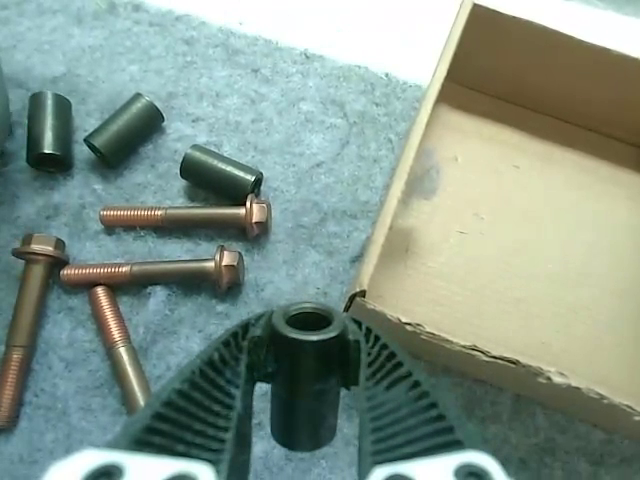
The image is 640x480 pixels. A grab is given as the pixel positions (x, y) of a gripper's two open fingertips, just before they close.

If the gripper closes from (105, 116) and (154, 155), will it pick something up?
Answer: Yes

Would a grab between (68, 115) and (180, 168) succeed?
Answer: No

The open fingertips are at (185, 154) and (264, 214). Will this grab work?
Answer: No

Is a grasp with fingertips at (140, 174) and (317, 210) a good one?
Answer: Yes

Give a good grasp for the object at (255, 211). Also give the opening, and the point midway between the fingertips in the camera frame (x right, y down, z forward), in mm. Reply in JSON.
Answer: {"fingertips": [[193, 244], [217, 147]], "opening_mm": 51, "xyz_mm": [-58, -22, 207]}

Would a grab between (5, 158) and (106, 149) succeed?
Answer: No

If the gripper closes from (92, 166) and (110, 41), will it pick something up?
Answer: No

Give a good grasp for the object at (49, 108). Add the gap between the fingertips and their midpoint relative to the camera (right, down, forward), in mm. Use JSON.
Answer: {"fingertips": [[48, 209], [64, 75]], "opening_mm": 76, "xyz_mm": [-130, -48, 213]}

